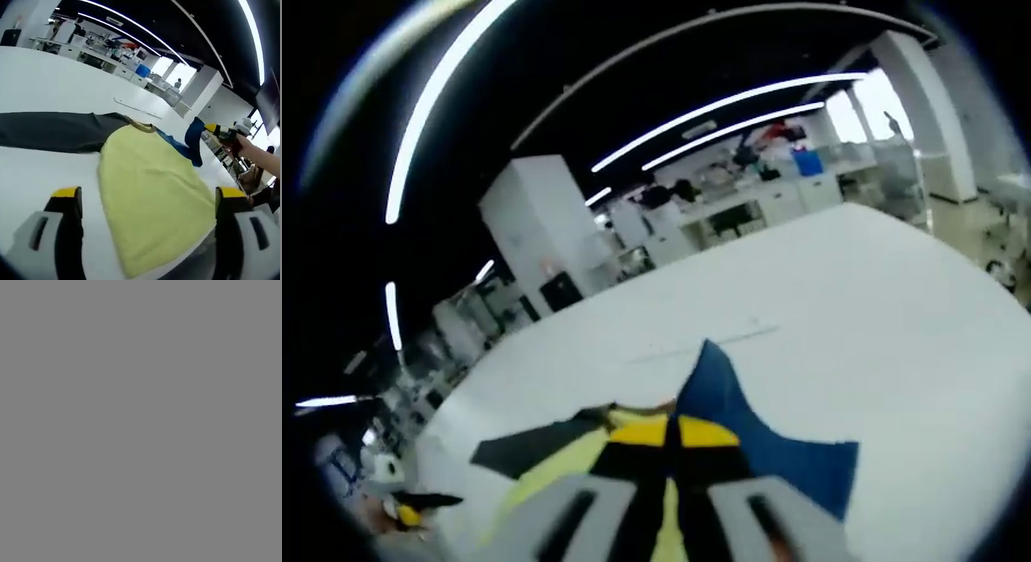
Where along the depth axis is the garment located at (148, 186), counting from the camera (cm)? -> 25.1 cm
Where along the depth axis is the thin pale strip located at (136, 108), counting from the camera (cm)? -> 60.3 cm
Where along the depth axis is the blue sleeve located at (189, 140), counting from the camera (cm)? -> 47.7 cm
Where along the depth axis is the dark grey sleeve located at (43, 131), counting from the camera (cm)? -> 19.5 cm
